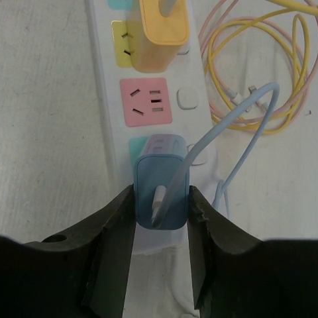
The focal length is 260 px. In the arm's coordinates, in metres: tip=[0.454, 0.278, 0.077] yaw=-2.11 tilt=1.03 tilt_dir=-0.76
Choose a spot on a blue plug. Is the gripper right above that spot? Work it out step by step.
Blue plug: at (161, 182)
Spot straight below the gripper: (162, 191)
Error right in the image ≈ -0.005 m
Error up in the image ≈ 0.005 m
Image right, in the arm's axes = (cos(yaw), sin(yaw)) = (cos(-2.11), sin(-2.11)) = (-0.513, -0.858)
Image up, in the arm's axes = (-sin(yaw), cos(yaw)) = (0.858, -0.513)
Move = error right × image right + error up × image up = -0.005 × (-0.513, -0.858) + 0.005 × (0.858, -0.513) = (0.007, 0.002) m
Goal = tip + move = (0.454, 0.278) + (0.007, 0.002) = (0.461, 0.280) m
Length of the move = √(0.007² + 0.002²) = 0.007 m
Lined up (within 0.02 m)? 0.007 < 0.02, so yes
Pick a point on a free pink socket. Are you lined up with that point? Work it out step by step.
Free pink socket: at (147, 101)
Spot straight below the gripper: (162, 191)
Error right in the image ≈ -0.004 m
Error up in the image ≈ 0.061 m
Image right, in the arm's axes = (cos(yaw), sin(yaw)) = (cos(-2.11), sin(-2.11)) = (-0.513, -0.858)
Image up, in the arm's axes = (-sin(yaw), cos(yaw)) = (0.858, -0.513)
Move = error right × image right + error up × image up = -0.004 × (-0.513, -0.858) + 0.061 × (0.858, -0.513) = (0.054, -0.028) m
Goal = tip + move = (0.454, 0.278) + (0.054, -0.028) = (0.508, 0.250) m
Length of the move = √(0.054² + (-0.028)²) = 0.061 m
Lined up (within 0.02 m)? 0.061 ≥ 0.02, so no
